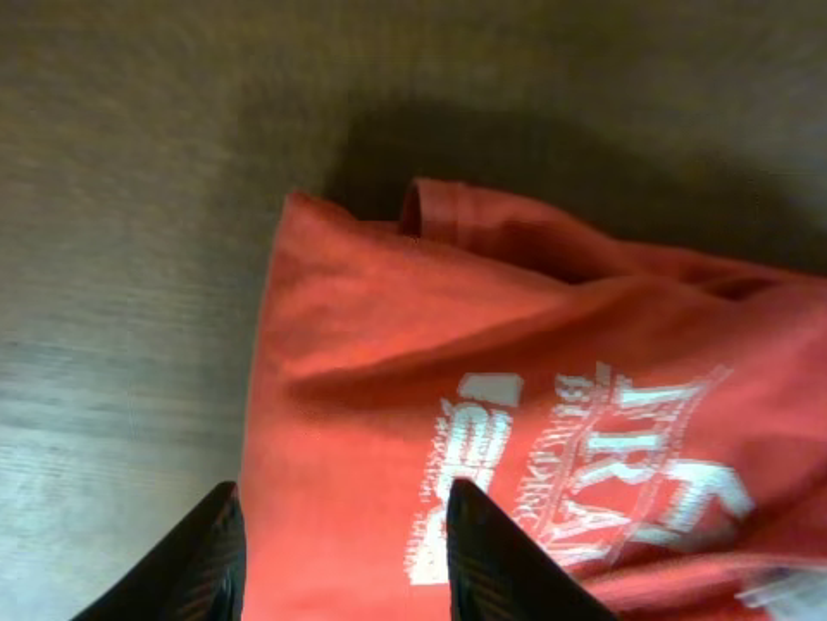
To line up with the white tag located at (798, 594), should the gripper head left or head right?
right
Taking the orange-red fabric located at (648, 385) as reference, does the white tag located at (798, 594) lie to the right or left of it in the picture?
right
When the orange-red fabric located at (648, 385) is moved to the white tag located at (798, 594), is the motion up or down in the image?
down
